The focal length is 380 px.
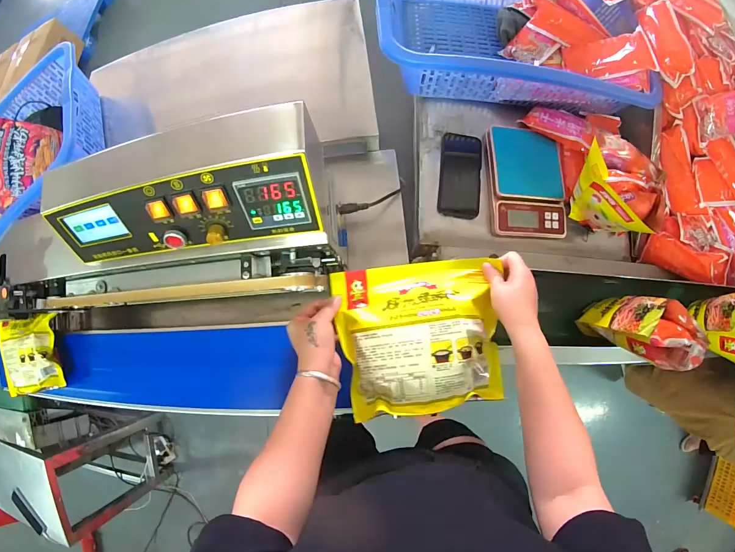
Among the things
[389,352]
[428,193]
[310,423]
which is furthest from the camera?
[428,193]

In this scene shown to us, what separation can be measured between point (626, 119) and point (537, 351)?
0.63 meters

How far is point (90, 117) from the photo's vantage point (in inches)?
24.77

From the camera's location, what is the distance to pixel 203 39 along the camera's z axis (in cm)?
68.7

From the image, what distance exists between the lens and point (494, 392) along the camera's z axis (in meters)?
0.51

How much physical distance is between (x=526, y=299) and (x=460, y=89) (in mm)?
436

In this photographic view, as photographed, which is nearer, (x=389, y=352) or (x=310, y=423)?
(x=310, y=423)

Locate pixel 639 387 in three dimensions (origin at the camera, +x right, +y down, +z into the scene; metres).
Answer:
(0.965, 0.376, 1.029)

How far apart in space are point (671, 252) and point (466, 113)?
526mm

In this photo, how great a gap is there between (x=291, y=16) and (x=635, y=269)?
920 millimetres

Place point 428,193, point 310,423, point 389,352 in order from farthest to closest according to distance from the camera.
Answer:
point 428,193 → point 389,352 → point 310,423

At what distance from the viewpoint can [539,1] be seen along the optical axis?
0.59 m

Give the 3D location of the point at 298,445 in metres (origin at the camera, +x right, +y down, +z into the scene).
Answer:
(-0.078, 0.193, 0.393)

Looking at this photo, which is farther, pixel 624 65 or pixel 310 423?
pixel 624 65

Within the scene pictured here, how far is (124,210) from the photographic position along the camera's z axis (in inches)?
15.25

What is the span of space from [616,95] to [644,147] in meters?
0.20

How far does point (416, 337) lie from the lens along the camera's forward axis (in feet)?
1.59

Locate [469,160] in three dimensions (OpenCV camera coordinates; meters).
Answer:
(0.205, -0.231, 0.711)

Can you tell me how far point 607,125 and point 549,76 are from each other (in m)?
0.20

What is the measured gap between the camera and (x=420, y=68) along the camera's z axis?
58.8 centimetres

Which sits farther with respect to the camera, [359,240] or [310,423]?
[359,240]

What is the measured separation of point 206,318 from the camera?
751 mm

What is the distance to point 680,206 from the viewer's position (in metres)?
0.56
